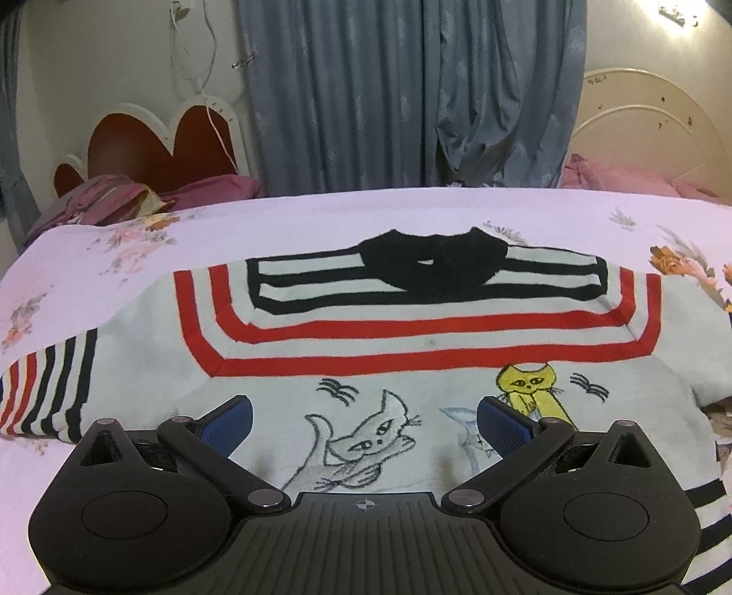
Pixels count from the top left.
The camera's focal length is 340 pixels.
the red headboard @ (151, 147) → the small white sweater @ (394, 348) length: 69 inches
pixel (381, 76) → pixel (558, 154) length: 32 inches
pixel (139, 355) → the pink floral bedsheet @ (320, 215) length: 11 inches
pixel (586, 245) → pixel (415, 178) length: 48 inches
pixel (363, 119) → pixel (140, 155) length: 45 inches
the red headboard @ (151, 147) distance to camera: 51 inches
